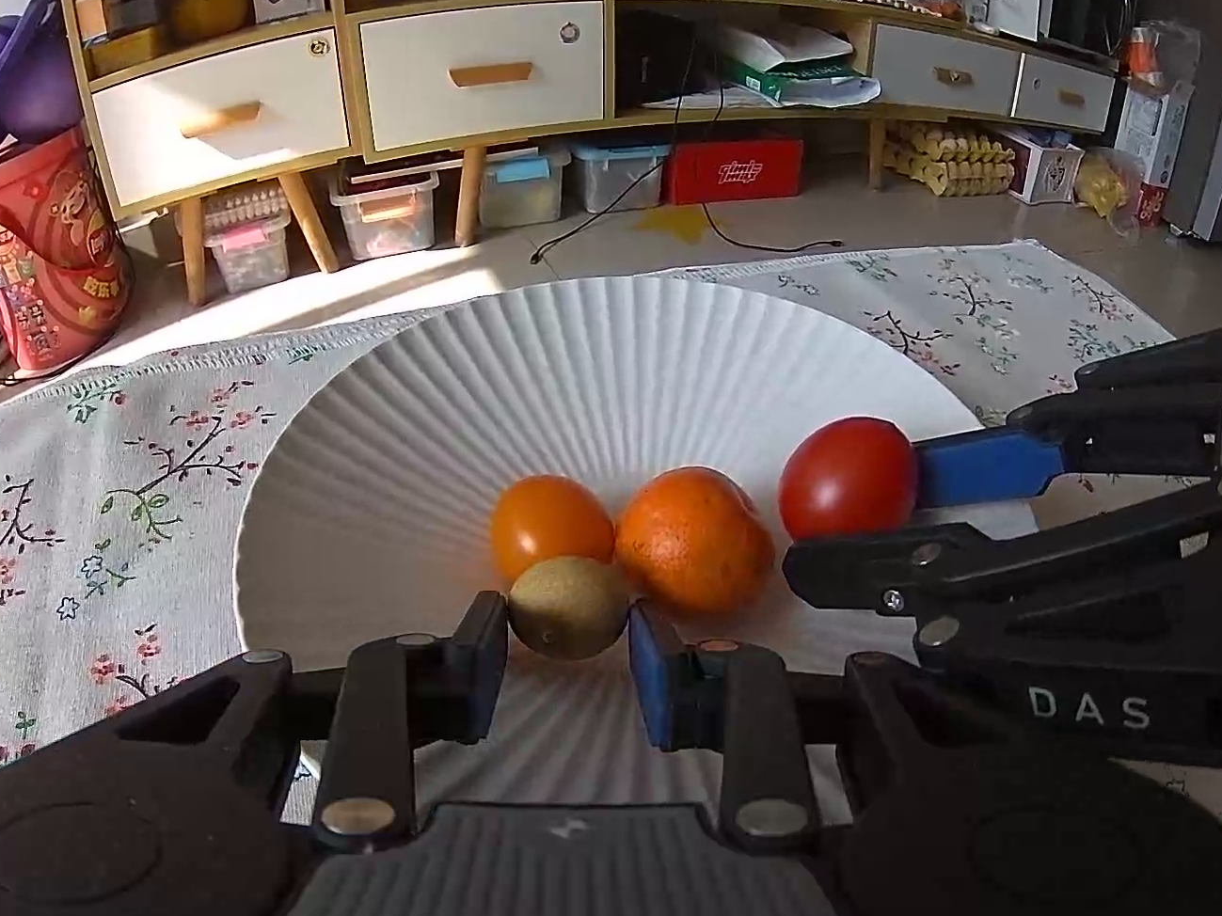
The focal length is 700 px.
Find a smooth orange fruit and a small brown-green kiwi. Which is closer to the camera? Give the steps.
Smooth orange fruit: at (551, 526), depth ≈ 17.3 cm
Small brown-green kiwi: at (567, 608), depth ≈ 14.5 cm
Comparison: 14.5 < 17.3
Answer: small brown-green kiwi
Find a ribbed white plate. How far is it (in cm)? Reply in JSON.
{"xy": [589, 373], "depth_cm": 23.3}
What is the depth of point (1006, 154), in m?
1.29
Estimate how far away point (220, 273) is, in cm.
99.7
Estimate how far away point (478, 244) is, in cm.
109.1
